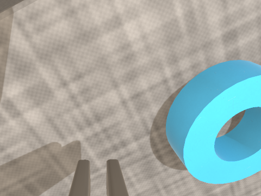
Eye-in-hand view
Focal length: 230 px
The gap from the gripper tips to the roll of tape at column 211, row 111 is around 2.2 inches.
